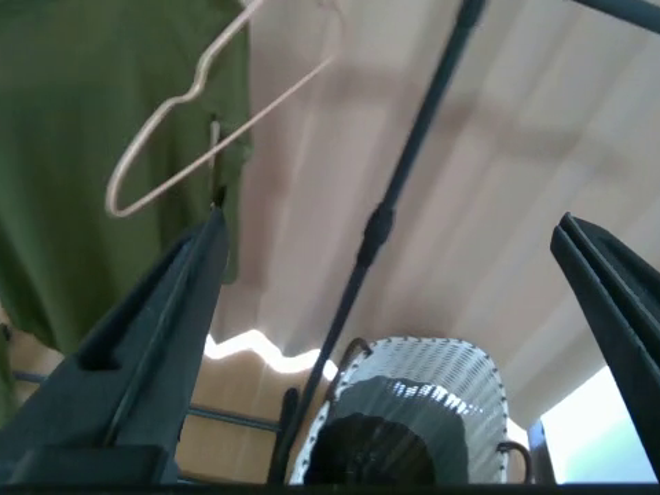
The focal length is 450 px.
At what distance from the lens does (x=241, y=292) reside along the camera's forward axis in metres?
1.165

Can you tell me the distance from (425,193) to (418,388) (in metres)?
0.437

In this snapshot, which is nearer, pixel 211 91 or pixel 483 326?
pixel 211 91

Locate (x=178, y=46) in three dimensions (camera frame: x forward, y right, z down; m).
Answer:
(0.571, -0.187, -0.250)

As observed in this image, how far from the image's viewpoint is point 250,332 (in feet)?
4.115

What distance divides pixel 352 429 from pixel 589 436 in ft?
1.913

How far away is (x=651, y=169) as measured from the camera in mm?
764

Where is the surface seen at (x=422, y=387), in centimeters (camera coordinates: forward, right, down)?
(98.3, 21.0, 31.1)

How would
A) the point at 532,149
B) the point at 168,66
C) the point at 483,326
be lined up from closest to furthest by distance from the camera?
1. the point at 168,66
2. the point at 532,149
3. the point at 483,326

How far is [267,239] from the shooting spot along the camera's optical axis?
1020 millimetres

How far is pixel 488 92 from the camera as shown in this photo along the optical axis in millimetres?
732

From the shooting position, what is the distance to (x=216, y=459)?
1.015m

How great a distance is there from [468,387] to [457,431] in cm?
10.6

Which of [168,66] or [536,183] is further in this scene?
[536,183]

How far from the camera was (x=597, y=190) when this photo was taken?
2.685 ft

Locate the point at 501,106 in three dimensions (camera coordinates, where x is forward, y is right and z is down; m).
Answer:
(0.746, 0.295, -0.241)

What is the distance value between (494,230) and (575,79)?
0.333 meters

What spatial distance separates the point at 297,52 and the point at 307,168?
0.223m

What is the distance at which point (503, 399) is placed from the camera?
2.704ft

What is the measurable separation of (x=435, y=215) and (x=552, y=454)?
76.2 cm

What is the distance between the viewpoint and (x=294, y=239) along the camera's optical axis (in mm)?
1013

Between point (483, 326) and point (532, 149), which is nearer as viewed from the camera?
point (532, 149)

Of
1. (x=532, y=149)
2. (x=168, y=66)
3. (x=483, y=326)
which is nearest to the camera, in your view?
(x=168, y=66)
